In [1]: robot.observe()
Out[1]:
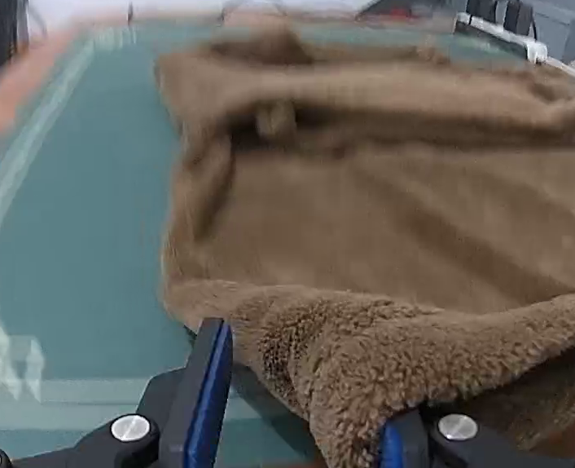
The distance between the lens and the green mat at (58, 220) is 0.307 m.
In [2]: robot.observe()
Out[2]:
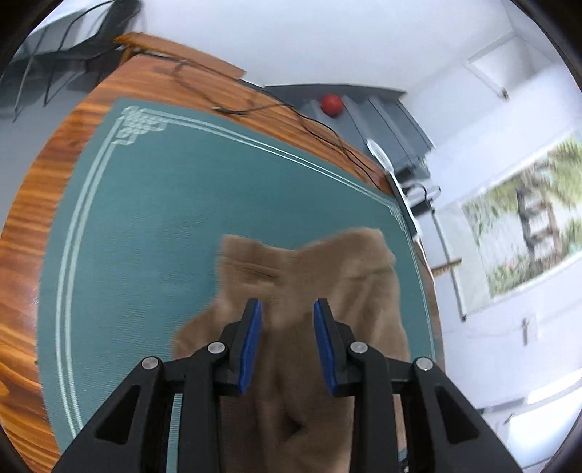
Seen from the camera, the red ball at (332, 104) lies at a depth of 1.561 m.
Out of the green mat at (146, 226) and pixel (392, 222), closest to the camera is the green mat at (146, 226).
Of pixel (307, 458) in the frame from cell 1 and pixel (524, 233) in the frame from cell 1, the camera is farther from pixel (524, 233) in the frame from cell 1.
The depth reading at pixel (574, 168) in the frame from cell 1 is 0.394 m.
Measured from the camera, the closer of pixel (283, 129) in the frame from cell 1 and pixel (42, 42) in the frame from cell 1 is pixel (283, 129) in the frame from cell 1.
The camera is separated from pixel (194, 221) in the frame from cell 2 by 0.232 m.
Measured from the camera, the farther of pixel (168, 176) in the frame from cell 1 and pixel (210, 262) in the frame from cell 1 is pixel (168, 176) in the frame from cell 1.
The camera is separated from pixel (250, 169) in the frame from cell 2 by 0.314 m.
